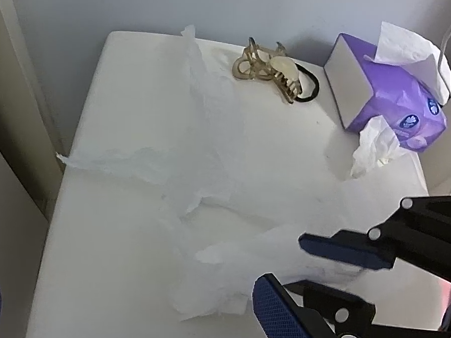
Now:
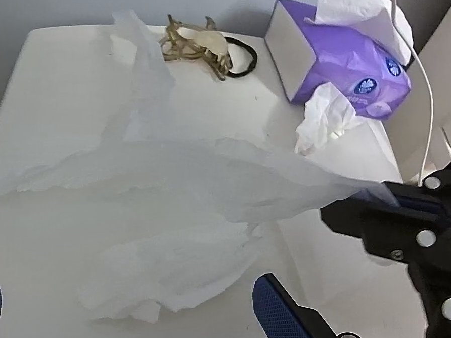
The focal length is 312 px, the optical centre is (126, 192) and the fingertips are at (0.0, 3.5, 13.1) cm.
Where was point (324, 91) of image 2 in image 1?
[375, 122]
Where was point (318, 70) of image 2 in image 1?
[373, 104]
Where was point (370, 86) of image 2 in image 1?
[413, 122]
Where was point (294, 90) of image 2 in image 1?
[350, 119]
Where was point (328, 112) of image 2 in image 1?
[376, 142]
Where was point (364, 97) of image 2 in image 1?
[406, 131]
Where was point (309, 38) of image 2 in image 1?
[368, 74]
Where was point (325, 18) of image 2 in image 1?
[383, 58]
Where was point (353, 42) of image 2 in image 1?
[403, 82]
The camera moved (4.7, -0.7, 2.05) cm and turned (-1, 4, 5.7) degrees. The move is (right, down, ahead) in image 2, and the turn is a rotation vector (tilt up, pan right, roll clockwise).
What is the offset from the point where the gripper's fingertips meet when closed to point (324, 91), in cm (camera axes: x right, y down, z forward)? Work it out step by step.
Match in image 1: (375, 122)
Lens distortion: too large to triangulate
Depth ~ 21.4 cm
Right of the camera ~ 16.7 cm
Down from the camera ~ -8.5 cm
From the fingertips = (right, down, depth) - fingertips = (16.7, -8.5, 21.4) - (0.0, 3.5, 13.1) = (16.7, -12.0, 8.3) cm
Would the fingertips close on that exact spot? no
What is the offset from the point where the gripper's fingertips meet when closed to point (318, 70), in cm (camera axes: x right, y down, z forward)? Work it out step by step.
Match in image 1: (373, 104)
Lens distortion: too large to triangulate
Depth ~ 20.0 cm
Right of the camera ~ 15.3 cm
Down from the camera ~ -9.7 cm
From the fingertips = (right, down, depth) - fingertips = (15.3, -9.7, 20.0) - (0.0, 3.5, 13.1) = (15.3, -13.2, 6.9) cm
Would the fingertips close on that exact spot? no
